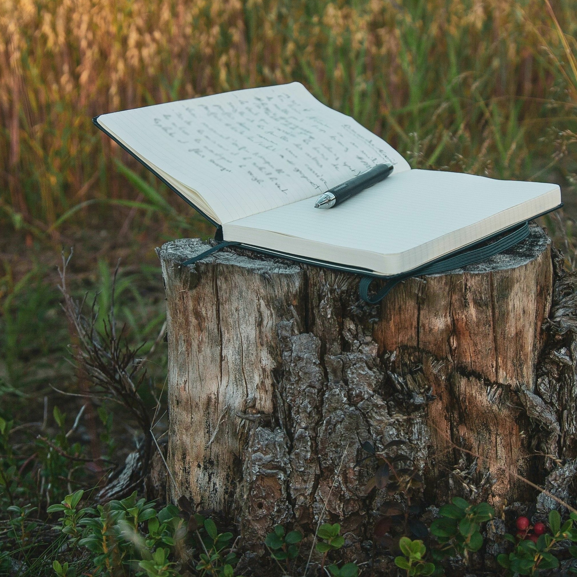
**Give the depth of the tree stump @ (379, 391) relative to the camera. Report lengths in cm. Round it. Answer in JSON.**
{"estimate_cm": 69}

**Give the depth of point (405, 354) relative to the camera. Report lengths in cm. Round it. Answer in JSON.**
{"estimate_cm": 69}

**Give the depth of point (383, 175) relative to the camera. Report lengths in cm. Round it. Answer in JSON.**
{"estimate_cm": 78}

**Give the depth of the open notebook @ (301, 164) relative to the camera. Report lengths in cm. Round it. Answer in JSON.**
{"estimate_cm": 78}

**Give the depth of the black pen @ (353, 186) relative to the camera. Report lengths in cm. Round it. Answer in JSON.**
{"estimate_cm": 74}

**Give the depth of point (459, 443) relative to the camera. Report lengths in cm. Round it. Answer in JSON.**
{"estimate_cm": 71}

